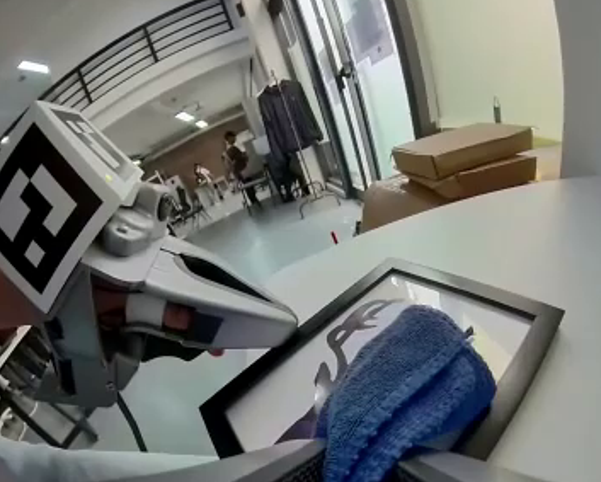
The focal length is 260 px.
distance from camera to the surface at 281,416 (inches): 5.1
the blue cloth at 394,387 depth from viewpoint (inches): 3.1
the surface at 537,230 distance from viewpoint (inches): 8.0
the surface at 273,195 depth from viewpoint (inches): 160.8
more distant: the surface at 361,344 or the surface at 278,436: surface at 361,344
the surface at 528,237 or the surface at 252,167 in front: surface at 528,237
